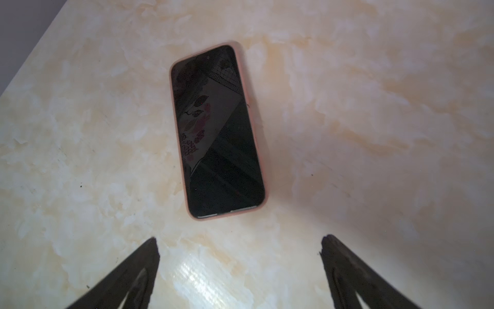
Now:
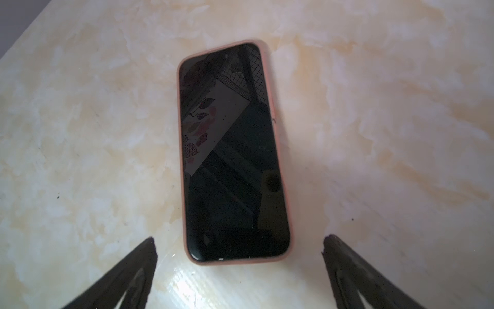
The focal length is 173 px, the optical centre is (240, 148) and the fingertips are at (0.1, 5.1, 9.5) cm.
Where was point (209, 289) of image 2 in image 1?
[208, 240]
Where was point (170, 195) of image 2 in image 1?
[172, 173]
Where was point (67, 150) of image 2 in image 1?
[84, 148]
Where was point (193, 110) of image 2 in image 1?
[188, 108]
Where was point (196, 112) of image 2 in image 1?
[191, 110]
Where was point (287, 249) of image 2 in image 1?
[263, 200]
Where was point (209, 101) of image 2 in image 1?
[203, 98]
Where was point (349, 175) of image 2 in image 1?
[308, 142]
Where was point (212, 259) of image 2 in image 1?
[209, 215]
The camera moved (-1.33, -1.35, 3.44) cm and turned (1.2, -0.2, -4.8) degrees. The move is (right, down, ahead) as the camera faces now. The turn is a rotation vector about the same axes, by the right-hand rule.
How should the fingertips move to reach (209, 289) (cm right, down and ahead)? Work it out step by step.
In image 1: (208, 240)
Lens distortion: small
Without the rotation = (208, 240) rotated by (-1.2, 0.2, 4.8) degrees = (200, 242)
Parallax in y = 242 - 289 = -47 px
Pixels from centre = 242 - 148 = 94 px
Depth = (focal length * move down - pixels from centre * move ahead) / parallax = (173 * (-1.35) - 94 * 3.44) / (-47) = (-233.55 - 323.36) / (-47) = -556.91 / (-47) = 11.8 cm
Right of the camera ~ -2.2 cm
Down from the camera ~ 9.0 cm
Offset = (right, down, depth) - fingertips = (-2.2, 9.0, 11.8) - (0.1, 5.1, 9.5) = (-2.3, 3.9, 2.3) cm
Between the fingers? no
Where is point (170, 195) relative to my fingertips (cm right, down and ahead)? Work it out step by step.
In image 1: (172, 173)
Lens distortion: small
Without the rotation = (172, 173) rotated by (-1.2, 0.2, 4.8) degrees = (170, 171)
Parallax in y = 171 - 195 = -24 px
Pixels from centre = 171 - 148 = 23 px
Depth = (focal length * move down - pixels from centre * move ahead) / parallax = (173 * (-1.35) - 23 * 3.44) / (-24) = (-233.55 - 79.12) / (-24) = -312.67 / (-24) = 13.0 cm
Right of the camera ~ -5.3 cm
Down from the camera ~ 3.3 cm
Offset = (right, down, depth) - fingertips = (-5.3, 3.3, 13.0) - (0.1, 5.1, 9.5) = (-5.4, -1.8, 3.5) cm
Between the fingers? no
